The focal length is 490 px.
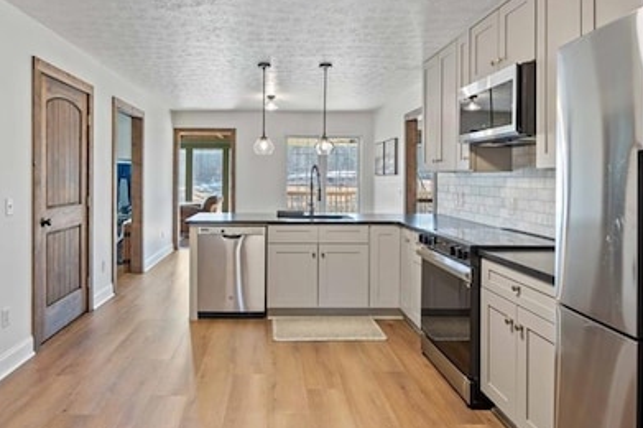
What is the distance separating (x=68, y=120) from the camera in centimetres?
396

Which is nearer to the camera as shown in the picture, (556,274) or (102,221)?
(556,274)

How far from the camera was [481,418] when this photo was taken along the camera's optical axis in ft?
9.09

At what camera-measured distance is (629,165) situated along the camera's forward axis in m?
1.49

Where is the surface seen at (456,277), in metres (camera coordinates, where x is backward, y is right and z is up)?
(-3.08, 0.79, -0.37)

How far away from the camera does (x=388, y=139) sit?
6961 mm

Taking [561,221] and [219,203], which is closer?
[561,221]

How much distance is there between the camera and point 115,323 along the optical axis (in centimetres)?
421

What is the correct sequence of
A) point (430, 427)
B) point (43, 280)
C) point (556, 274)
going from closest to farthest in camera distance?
point (556, 274)
point (430, 427)
point (43, 280)

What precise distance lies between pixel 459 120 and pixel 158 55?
2603 millimetres

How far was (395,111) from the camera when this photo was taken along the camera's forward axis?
665 cm

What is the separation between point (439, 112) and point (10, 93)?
328 cm

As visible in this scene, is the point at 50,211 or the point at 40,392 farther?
the point at 50,211

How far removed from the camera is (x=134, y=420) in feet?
8.40

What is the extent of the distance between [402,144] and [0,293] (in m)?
4.65

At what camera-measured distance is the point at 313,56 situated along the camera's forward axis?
4.33 m

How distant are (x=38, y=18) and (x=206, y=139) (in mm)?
7591

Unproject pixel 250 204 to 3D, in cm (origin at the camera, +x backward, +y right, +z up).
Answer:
(-806, -118, 16)

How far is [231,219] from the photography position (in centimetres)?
452

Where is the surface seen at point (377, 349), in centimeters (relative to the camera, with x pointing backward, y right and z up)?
(-377, 40, -99)

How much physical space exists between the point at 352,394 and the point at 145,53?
321 cm

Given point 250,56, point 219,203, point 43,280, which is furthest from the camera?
point 219,203

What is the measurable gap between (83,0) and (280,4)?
123 centimetres
